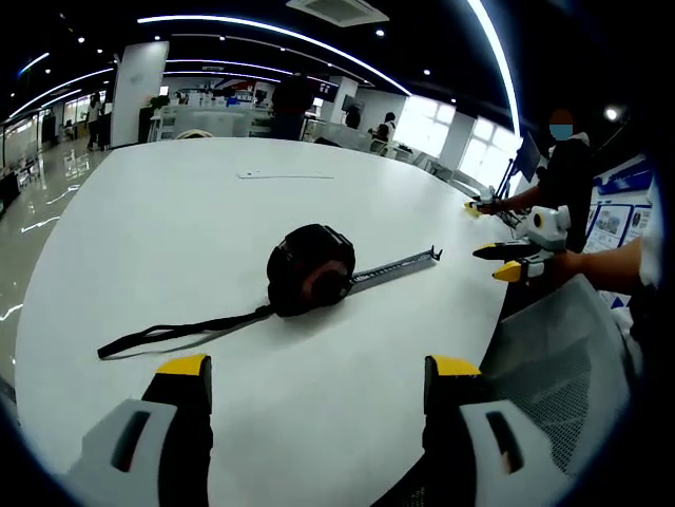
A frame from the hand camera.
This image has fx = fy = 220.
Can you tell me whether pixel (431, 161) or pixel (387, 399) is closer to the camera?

pixel (387, 399)

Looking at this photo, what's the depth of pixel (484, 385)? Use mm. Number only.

61

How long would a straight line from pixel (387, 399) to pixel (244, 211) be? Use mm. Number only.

341

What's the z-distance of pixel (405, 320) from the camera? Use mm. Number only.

254

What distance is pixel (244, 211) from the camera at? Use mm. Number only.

352

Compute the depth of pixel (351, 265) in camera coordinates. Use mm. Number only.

219

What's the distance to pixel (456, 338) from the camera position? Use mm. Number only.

247

